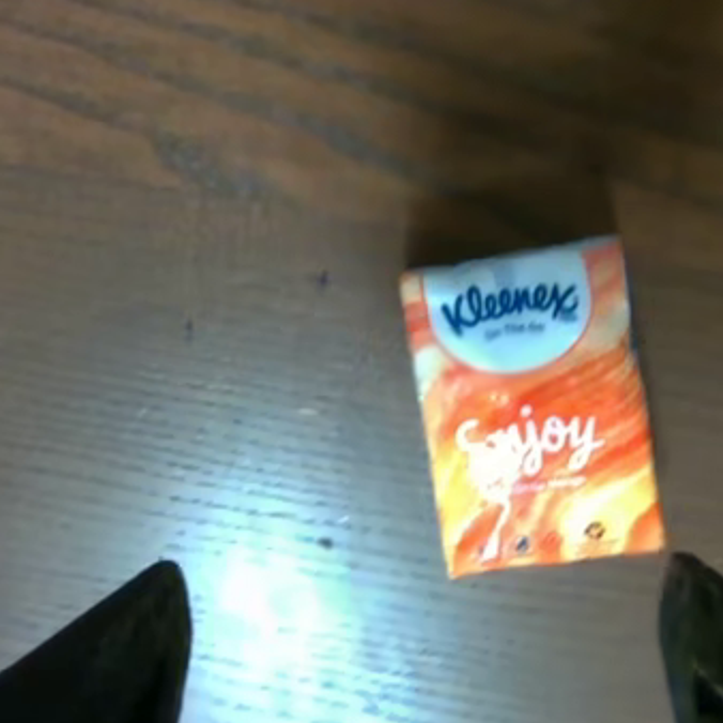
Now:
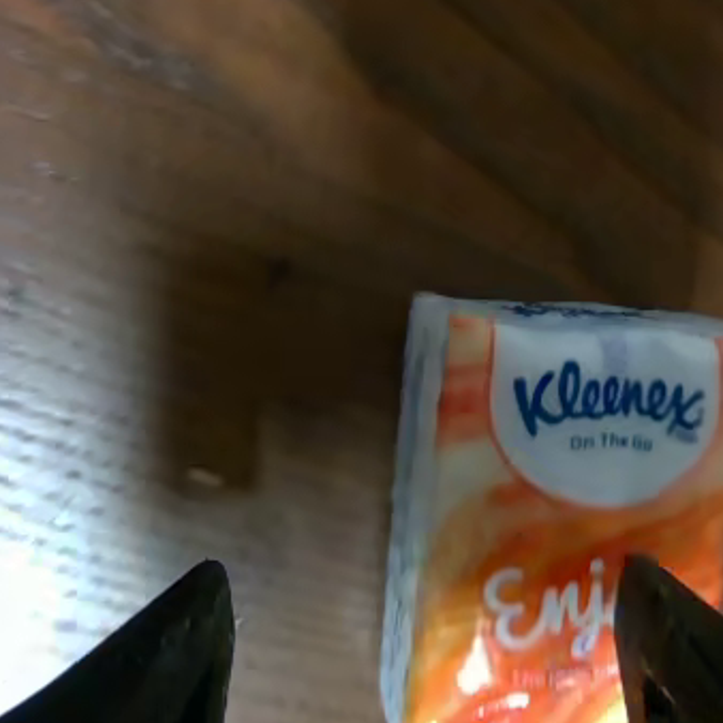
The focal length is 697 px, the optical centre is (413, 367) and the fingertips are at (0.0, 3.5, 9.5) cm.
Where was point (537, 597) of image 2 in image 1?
[492, 437]
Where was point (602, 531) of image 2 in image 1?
[522, 387]
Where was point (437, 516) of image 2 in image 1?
[421, 399]
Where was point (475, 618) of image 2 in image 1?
[456, 457]
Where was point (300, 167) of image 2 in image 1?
[318, 217]
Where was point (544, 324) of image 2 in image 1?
[459, 267]
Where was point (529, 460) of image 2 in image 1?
[462, 352]
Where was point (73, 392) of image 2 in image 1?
[228, 374]
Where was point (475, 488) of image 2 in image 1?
[435, 376]
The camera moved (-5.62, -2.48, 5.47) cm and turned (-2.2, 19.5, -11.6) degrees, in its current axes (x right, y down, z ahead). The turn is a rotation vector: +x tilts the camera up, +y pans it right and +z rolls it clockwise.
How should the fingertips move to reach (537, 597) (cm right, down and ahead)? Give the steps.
Same point in image 1: (492, 437)
Lens distortion: small
With the camera's turn undone = (492, 437) rotated by (2.2, -19.5, 11.6) degrees = (240, 402)
Disparity in x = 240 - 537 = -297 px
Pixels from centre = 240 - 413 = -173 px
Depth = (focal length * move right - pixels from centre * move ahead) / disparity = (697 * (-5.62) - (-173) * 5.47) / (-297) = (-3917.14 - (-946.31)) / (-297) = -2970.83 / (-297) = 10.0 cm
Right of the camera = (x - centre x) * depth / focal length = (537 - 413) * 10.0 / 697 = 1.8 cm
Down from the camera = (y - centre y) * depth / focal length = (597 - 367) * 10.0 / 697 = 3.3 cm
From the fingertips = (right, down, depth) - fingertips = (1.8, 3.3, 10.0) - (0.0, 3.5, 9.5) = (1.8, -0.2, 0.5) cm
Between the fingers? maybe
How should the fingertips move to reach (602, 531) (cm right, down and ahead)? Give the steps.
Same point in image 1: (522, 387)
Lens distortion: small
With the camera's turn undone = (522, 387) rotated by (2.2, -19.5, 11.6) degrees = (280, 358)
Disparity in x = 280 - 602 = -322 px
Pixels from centre = 280 - 413 = -133 px
Depth = (focal length * move right - pixels from centre * move ahead) / disparity = (697 * (-5.62) - (-133) * 5.47) / (-322) = (-3917.14 - (-727.51)) / (-322) = -3189.63 / (-322) = 9.9 cm
Right of the camera = (x - centre x) * depth / focal length = (602 - 413) * 9.9 / 697 = 2.7 cm
Down from the camera = (y - centre y) * depth / focal length = (531 - 367) * 9.9 / 697 = 2.3 cm
From the fingertips = (right, down, depth) - fingertips = (2.7, 2.3, 9.9) - (0.0, 3.5, 9.5) = (2.7, -1.2, 0.4) cm
Between the fingers? maybe
